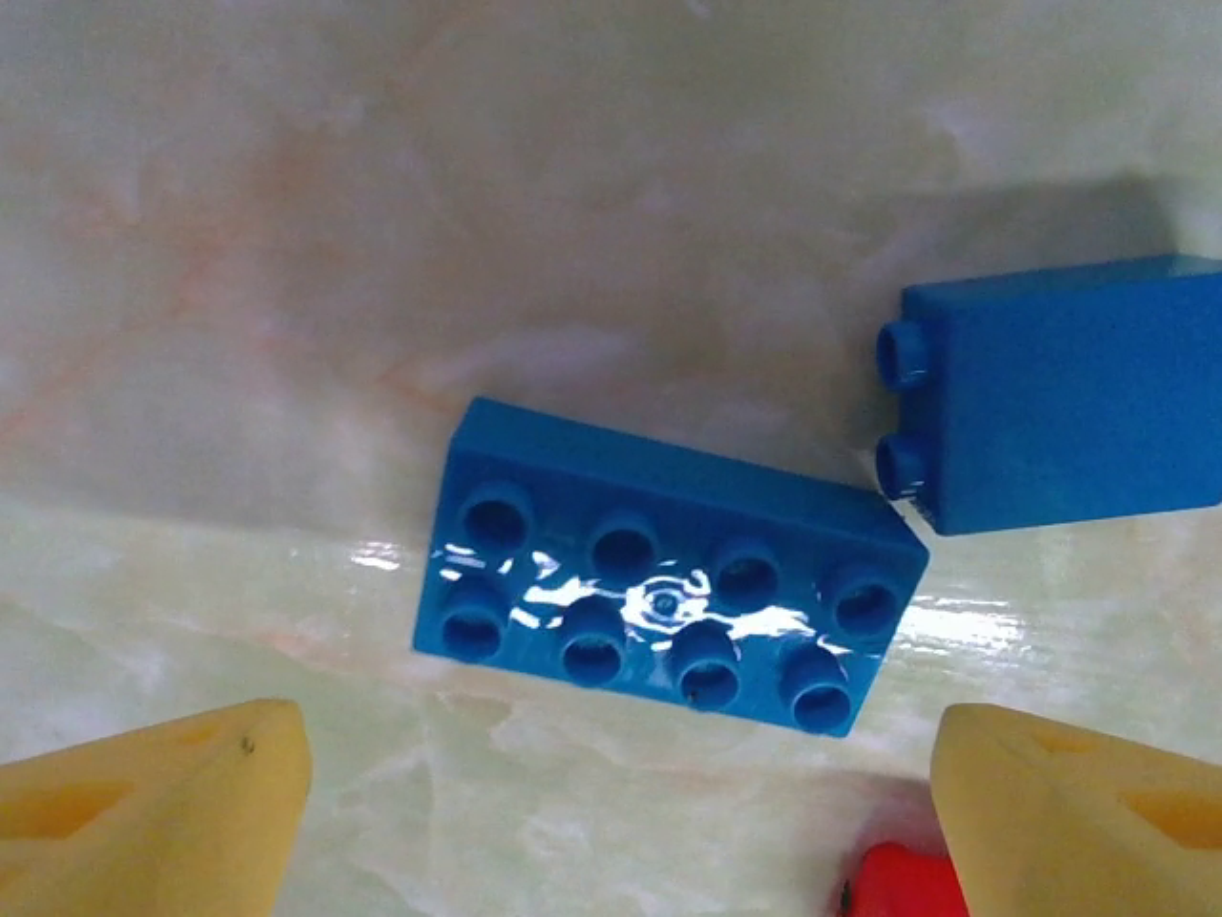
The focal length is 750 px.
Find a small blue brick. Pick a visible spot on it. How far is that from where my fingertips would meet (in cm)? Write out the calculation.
Where the fingertips would meet: pixel (619, 692), depth ~ 9.5 cm
Small blue brick: pixel (604, 558), depth ~ 9.6 cm
Ahead = object depth - fingertip depth = 9.6 - 9.5 = 0.1 cm
Right of the fingertips ~ -0.2 cm
Down from the fingertips ~ -1.7 cm
Distance = sqrt(ahead**2 + right**2 + down**2) = sqrt(0.1**2 + (-0.2)**2 + (-1.7)**2) = 1.7 cm
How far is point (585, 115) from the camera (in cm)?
9.6
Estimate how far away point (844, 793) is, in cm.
13.7
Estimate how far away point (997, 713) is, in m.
0.085
